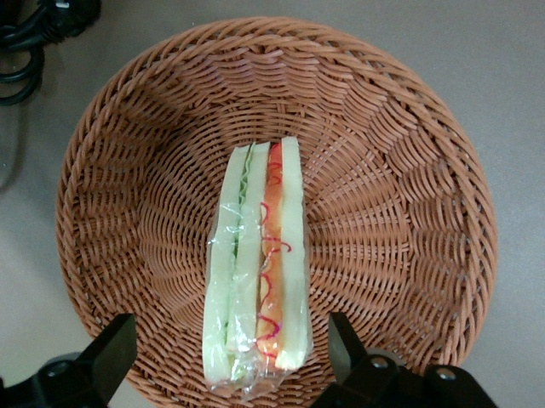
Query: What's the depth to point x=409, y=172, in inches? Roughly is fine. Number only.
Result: 8
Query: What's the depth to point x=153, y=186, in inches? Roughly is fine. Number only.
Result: 10
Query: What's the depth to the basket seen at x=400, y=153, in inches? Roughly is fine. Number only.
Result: 8
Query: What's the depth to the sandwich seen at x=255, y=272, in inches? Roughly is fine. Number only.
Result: 6
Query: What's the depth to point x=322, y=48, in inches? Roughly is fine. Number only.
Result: 7
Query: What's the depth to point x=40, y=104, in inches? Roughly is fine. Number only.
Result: 11
